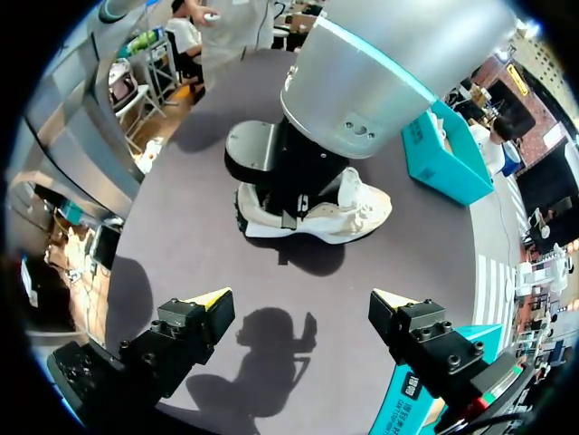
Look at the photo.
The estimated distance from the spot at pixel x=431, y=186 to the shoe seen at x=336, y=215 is four hundred one millimetres.
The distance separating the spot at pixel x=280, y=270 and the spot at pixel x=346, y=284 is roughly one hundred twenty-seven millimetres.
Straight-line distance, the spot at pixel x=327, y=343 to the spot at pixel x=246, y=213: two hundred sixty-four millimetres.
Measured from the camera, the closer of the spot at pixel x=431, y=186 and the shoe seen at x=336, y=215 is the shoe seen at x=336, y=215.
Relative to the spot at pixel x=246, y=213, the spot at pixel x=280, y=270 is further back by forty-nine millimetres.
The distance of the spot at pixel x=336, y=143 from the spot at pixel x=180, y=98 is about two thousand one hundred eighty-three millimetres.
